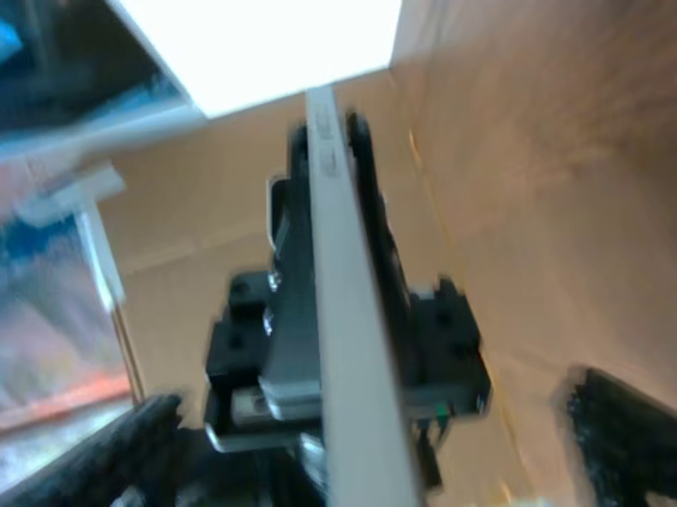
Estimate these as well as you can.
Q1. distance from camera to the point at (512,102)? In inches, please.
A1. roughly 16.6 inches

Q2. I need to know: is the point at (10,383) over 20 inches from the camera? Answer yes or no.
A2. yes

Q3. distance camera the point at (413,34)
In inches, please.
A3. roughly 25.0 inches

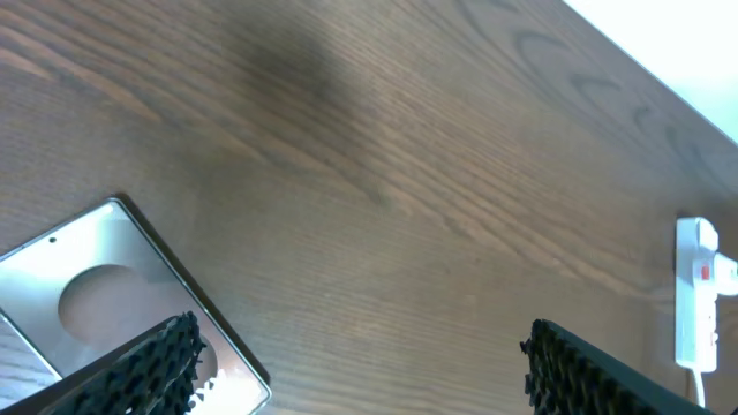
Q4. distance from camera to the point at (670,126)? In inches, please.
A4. roughly 23.4 inches

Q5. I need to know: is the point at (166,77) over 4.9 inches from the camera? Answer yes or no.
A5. yes

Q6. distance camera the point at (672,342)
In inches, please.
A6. roughly 20.3 inches

